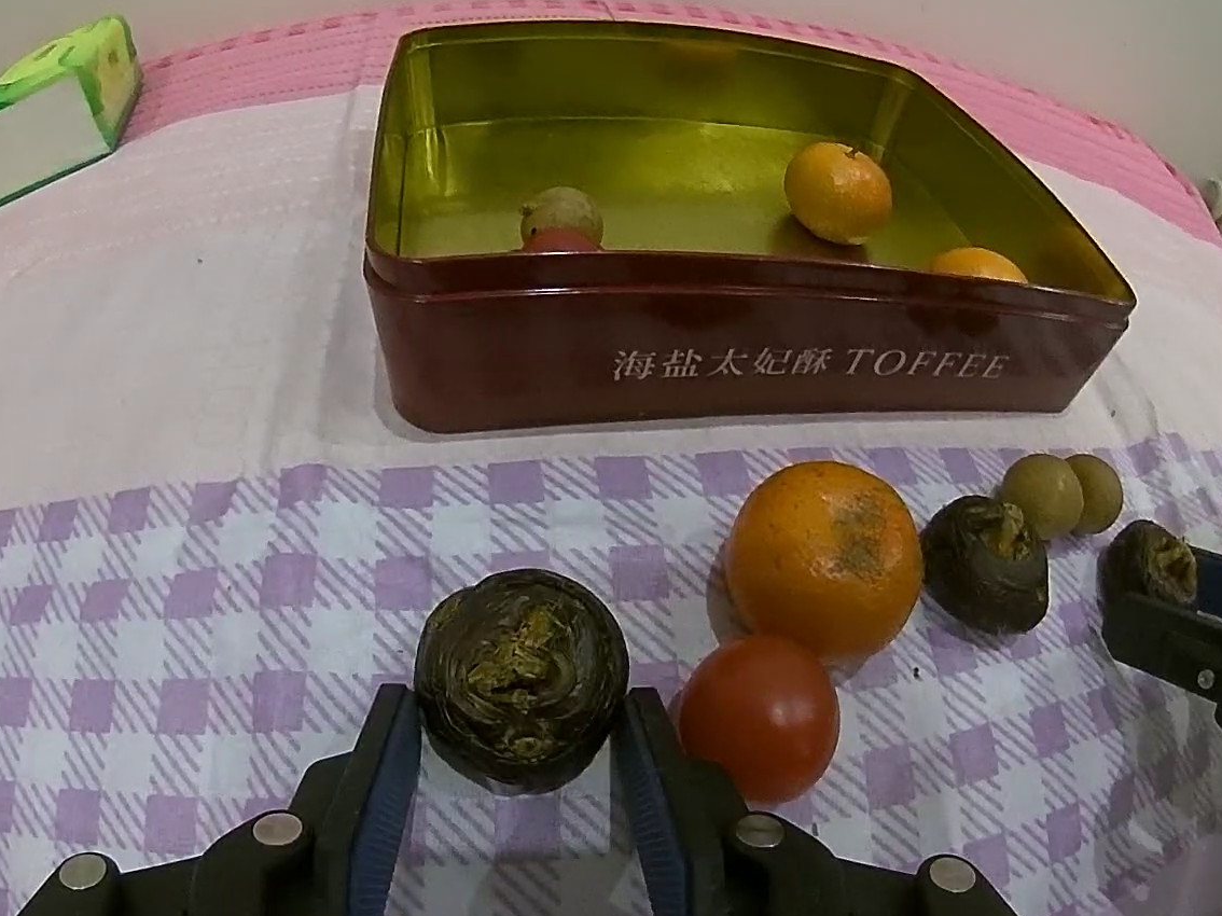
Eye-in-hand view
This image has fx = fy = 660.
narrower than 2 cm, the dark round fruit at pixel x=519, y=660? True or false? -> False
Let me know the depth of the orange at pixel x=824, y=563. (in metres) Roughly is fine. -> 0.11 m
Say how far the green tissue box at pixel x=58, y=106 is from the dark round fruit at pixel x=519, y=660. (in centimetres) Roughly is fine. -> 36 cm
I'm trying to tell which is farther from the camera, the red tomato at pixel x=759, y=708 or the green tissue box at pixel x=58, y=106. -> The green tissue box
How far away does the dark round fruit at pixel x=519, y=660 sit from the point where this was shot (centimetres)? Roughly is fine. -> 11 cm
